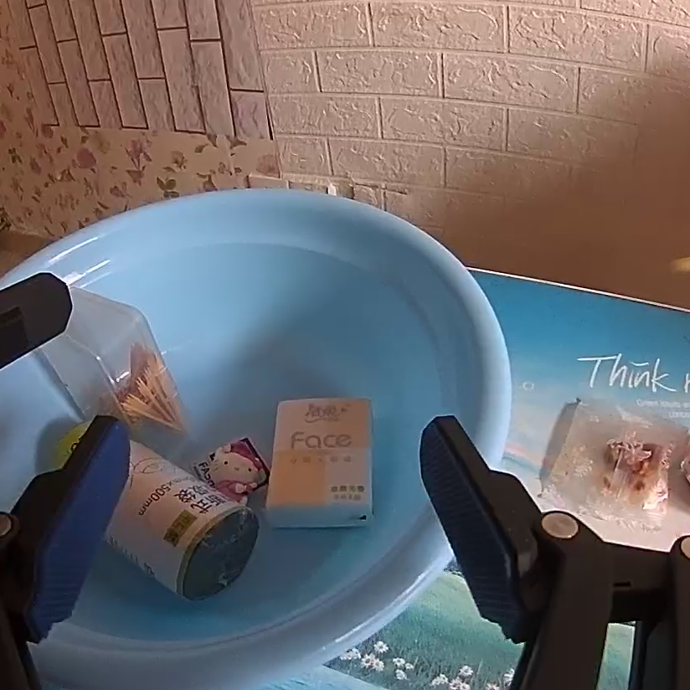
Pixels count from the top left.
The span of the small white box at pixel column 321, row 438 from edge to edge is 0.05 m.
